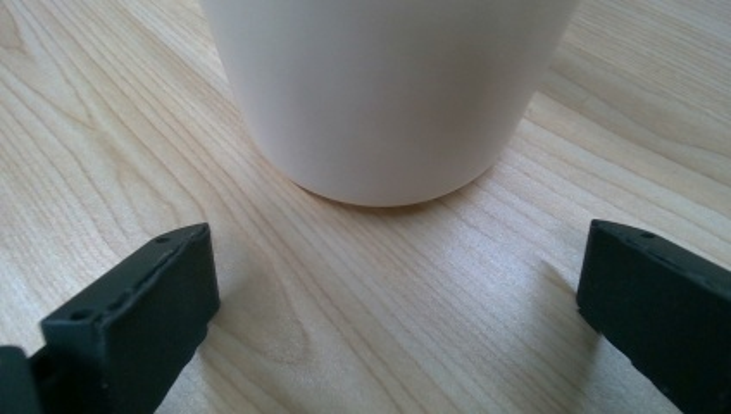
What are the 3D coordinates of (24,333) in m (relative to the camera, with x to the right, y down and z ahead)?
(-0.084, 0.031, 0.092)

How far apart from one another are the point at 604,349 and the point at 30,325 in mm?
144

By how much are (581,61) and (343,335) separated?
0.420ft

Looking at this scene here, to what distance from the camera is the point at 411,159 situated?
0.079 meters

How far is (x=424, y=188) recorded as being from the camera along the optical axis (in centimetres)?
8.9

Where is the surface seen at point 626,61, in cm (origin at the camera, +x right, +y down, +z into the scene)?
(9.7, -5.4, 13.6)

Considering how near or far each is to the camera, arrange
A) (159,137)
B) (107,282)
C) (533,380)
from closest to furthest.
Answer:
(107,282), (533,380), (159,137)

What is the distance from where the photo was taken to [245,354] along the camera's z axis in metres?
0.092

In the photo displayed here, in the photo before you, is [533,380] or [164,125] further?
[164,125]

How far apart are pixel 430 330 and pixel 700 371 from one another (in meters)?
0.051

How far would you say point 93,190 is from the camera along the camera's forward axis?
11.1cm

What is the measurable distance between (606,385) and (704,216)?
6.1 cm

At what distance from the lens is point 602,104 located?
0.127 m

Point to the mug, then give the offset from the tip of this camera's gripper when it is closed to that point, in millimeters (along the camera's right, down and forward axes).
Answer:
[388, 95], offset (-5, -27, -49)

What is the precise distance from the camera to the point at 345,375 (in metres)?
0.090

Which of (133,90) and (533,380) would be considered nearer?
(533,380)

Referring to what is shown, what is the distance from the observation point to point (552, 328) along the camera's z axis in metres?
0.094

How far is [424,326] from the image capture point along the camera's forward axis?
95 mm
